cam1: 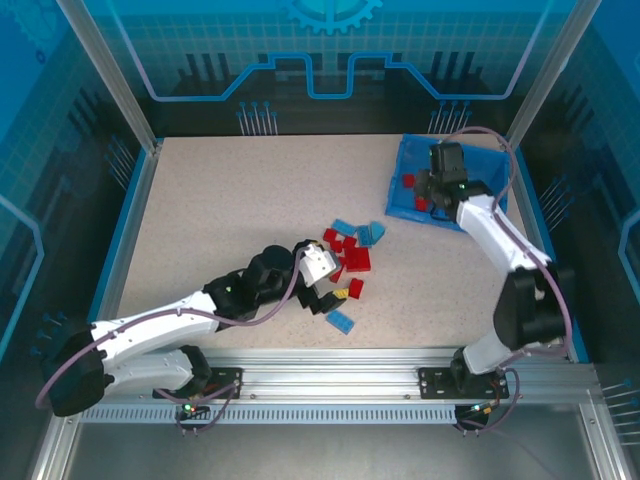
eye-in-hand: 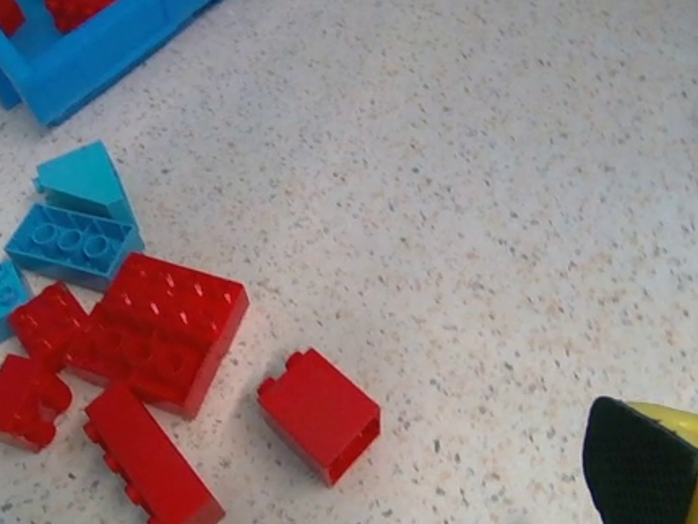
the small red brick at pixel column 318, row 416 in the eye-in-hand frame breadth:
1.8 inches
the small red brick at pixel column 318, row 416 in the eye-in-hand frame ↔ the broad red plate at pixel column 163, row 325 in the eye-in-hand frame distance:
3.4 inches
